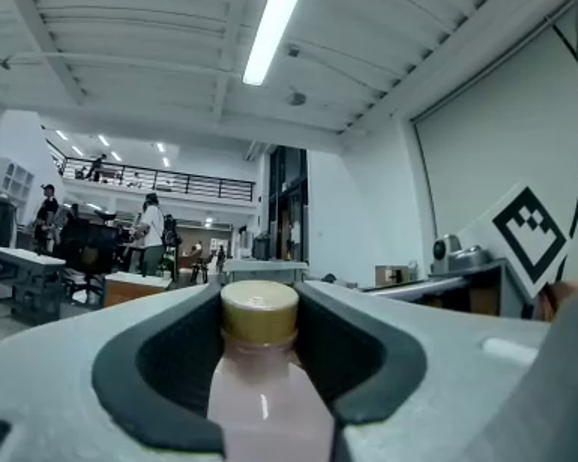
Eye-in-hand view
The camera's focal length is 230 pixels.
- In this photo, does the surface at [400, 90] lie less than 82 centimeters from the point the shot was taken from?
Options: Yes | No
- No
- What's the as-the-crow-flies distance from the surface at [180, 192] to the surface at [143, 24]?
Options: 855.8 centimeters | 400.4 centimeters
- 400.4 centimeters
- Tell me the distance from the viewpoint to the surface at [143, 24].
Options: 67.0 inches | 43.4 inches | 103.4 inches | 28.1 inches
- 43.4 inches
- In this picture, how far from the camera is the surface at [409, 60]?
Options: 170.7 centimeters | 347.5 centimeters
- 170.7 centimeters
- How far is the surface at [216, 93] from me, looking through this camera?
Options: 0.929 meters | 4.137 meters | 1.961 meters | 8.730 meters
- 1.961 meters
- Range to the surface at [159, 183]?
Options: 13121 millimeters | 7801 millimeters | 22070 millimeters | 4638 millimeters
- 4638 millimeters
